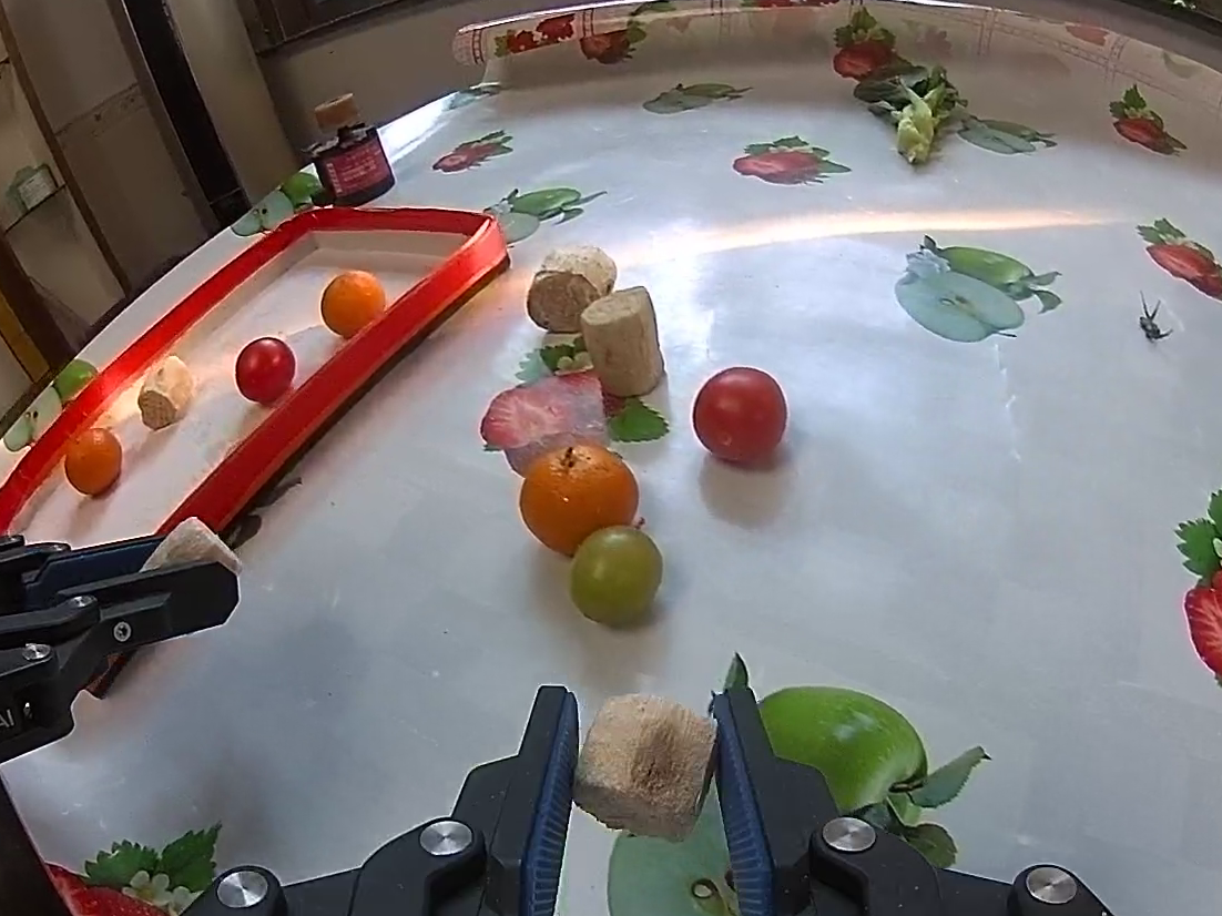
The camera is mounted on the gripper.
[request] If a point cloud filter discards everything beyond a cutoff distance, which of the beige chunk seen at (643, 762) or the orange seen at (576, 491) could survive while the other is cut?
[reply] the beige chunk
[request] If a flash went off at the camera, which object would its light reach first, the orange seen at (576, 491) or the beige chunk?
[reply] the beige chunk
[request] With pixel rows counted downward from the top edge, which has the larger row number, the tomato seen at (742, 411) or the beige chunk?
[reply] the beige chunk
